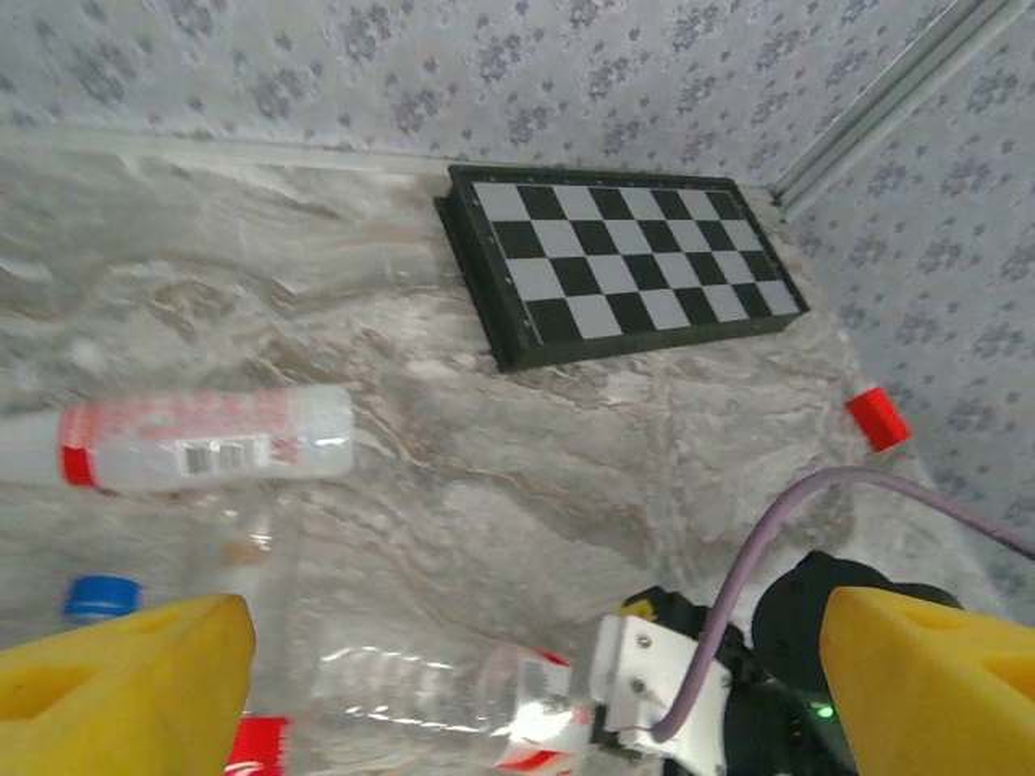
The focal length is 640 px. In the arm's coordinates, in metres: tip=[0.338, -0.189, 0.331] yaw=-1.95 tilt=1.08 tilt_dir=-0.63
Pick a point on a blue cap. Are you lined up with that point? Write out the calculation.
Blue cap: pixel (99, 597)
Going straight down, the gripper lands at: (288, 750)
Gap right in the picture ≈ -0.102 m
Gap up in the picture ≈ 0.058 m
Picture right, in the arm's axes = (cos(yaw), sin(yaw)) = (cos(-1.95), sin(-1.95)) = (-0.370, -0.929)
Picture up, in the arm's axes = (-sin(yaw), cos(yaw)) = (0.929, -0.370)
Move = gap right * picture right + gap up * picture up = -0.102 * (-0.370, -0.929) + 0.058 * (0.929, -0.370) = (0.092, 0.073) m
Goal = tip + move = (0.338, -0.189) + (0.092, 0.073) = (0.430, -0.116) m
Length of the move = sqrt(0.092^2 + 0.073^2) = 0.117 m
Lined up (within 0.02 m)? 0.117 >= 0.02, so no
